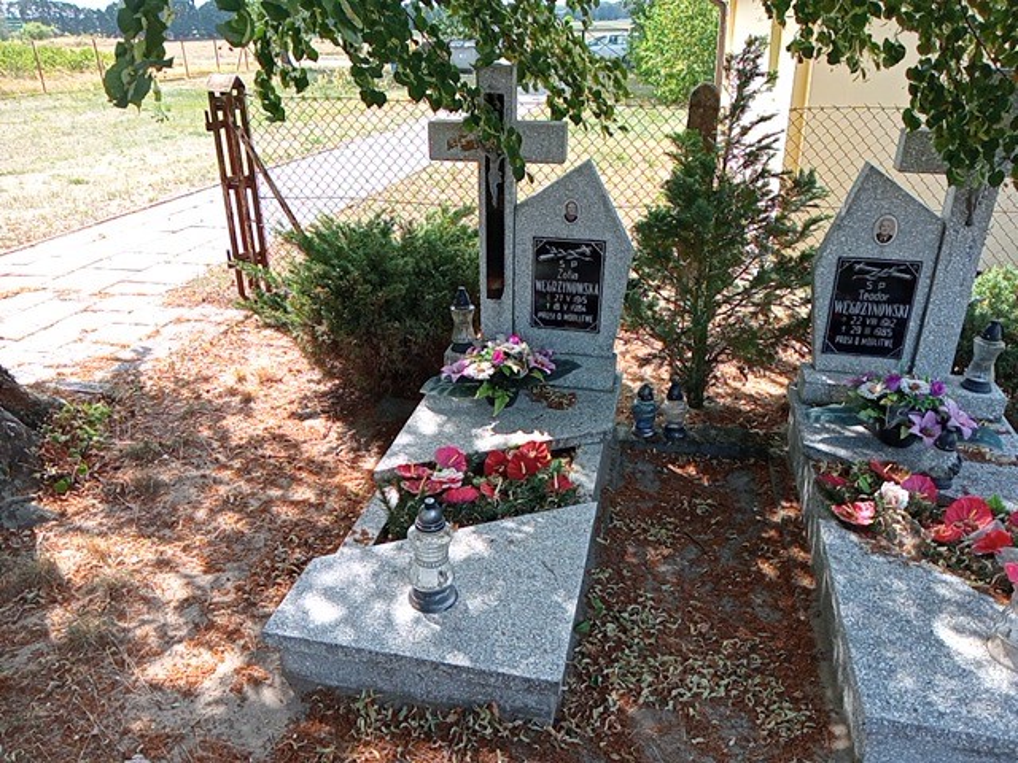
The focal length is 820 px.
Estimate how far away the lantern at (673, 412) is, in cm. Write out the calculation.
Endpoints: (674, 378), (674, 440)
Real size ≈ 25.3 cm
Size in the image = 440 - 378 = 62 px
Depth = focal length × real size / size in the image = 820 × 25.3 / 62 = 334.6 cm
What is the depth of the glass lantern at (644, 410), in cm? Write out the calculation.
Endpoints: (644, 382), (644, 439)
Real size ≈ 23.5 cm
Size in the image = 439 - 382 = 57 px
Depth = focal length × real size / size in the image = 820 × 23.5 / 57 = 338.1 cm
